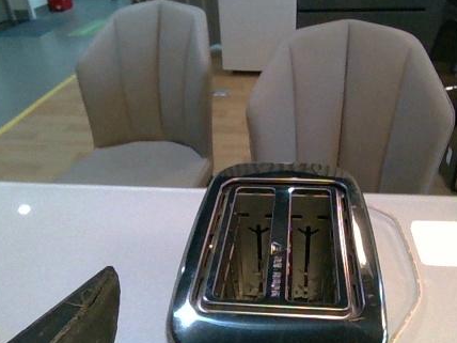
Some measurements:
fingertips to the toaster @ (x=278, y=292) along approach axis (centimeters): 15
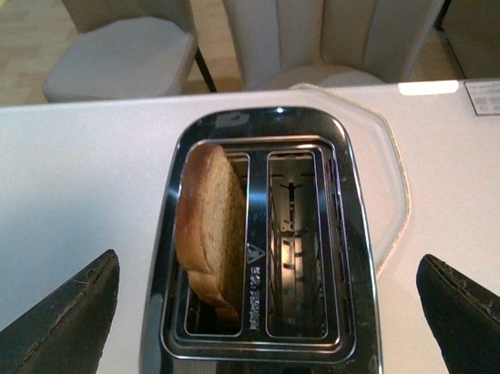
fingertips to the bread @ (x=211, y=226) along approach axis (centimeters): 12
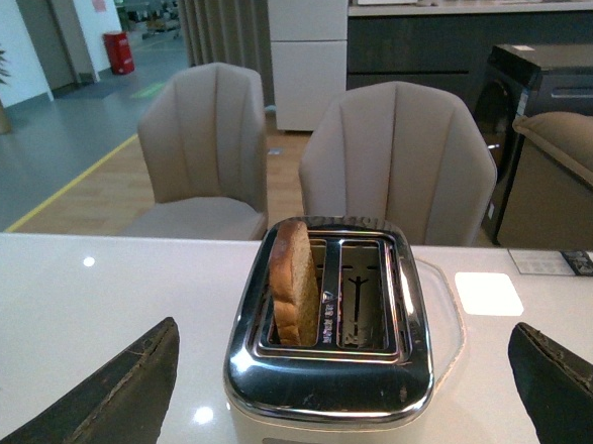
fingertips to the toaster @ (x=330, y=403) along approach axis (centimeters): 10
